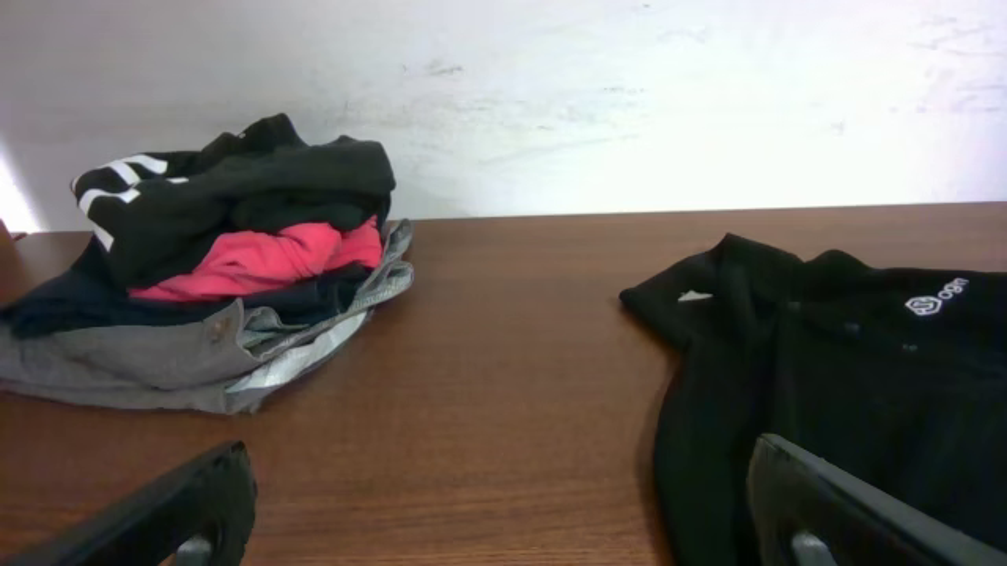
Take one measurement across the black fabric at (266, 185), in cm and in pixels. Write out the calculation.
True size: about 21.6 cm
Edges: (96, 233), (384, 153)
Apparent size = sqrt((384 - 96)^2 + (233 - 153)^2) = 299 px
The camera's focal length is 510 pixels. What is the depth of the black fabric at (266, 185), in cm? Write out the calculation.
Distance = focal length * true size / apparent size = 510 * 21.6 / 299 = 36.8 cm
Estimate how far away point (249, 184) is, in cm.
36.7
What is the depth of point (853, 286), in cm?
43.1
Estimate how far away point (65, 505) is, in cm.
28.5
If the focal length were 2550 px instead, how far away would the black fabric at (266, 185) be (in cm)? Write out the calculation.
Distance = focal length * true size / apparent size = 2550 * 21.6 / 299 = 184.2 cm
